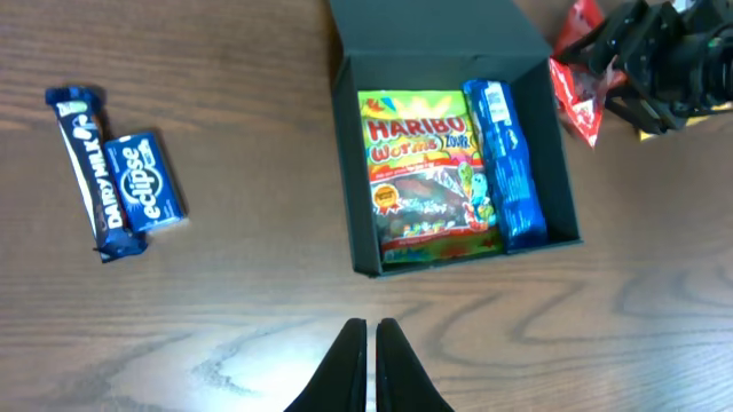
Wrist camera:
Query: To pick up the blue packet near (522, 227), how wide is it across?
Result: I'd say 0.040 m.
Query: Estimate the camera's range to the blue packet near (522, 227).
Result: About 0.350 m from the camera.
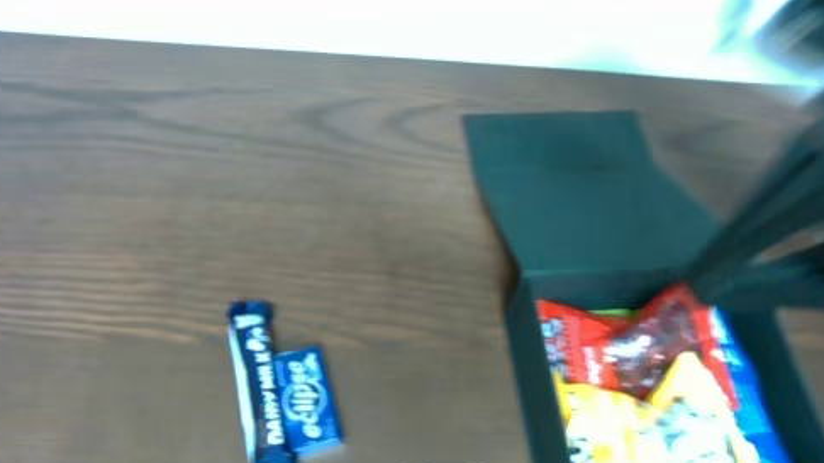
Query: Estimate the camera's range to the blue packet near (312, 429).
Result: About 0.408 m from the camera.
